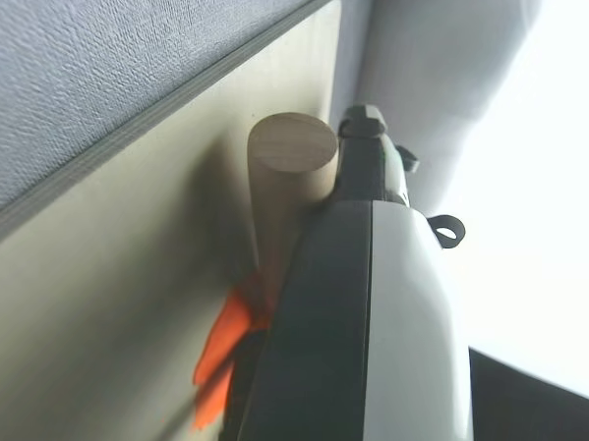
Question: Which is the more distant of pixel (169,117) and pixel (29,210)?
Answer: pixel (169,117)

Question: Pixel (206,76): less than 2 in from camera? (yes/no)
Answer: no

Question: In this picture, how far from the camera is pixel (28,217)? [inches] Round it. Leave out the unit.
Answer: 2

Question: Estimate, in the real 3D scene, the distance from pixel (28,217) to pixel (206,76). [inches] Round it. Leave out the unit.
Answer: 2

